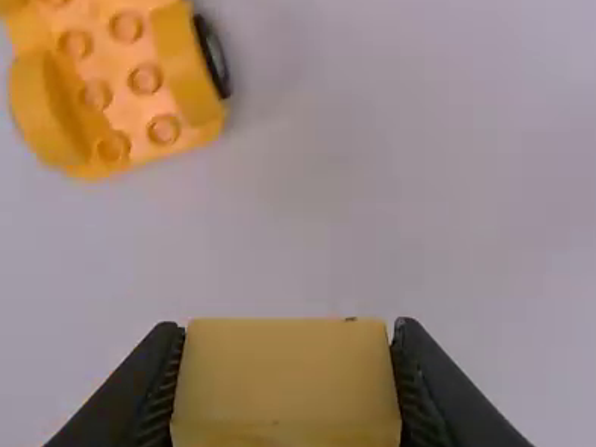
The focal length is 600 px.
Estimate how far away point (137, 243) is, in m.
0.20
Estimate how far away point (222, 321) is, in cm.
9.2
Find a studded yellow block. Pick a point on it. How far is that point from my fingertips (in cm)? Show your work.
Where the fingertips would meet: at (285, 353), depth ≈ 9.5 cm
Studded yellow block: at (284, 402), depth ≈ 8.2 cm
Forward = object depth − fingertip depth = 8.2 − 9.5 = -1.3 cm
Right of the fingertips ≈ 0.0 cm
Down from the fingertips ≈ 0.2 cm
Total distance = √(forward² + right² + down²) = √((-1.3)² + 0.0² + 0.2²) = 1.3 cm
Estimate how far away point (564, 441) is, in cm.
21.7
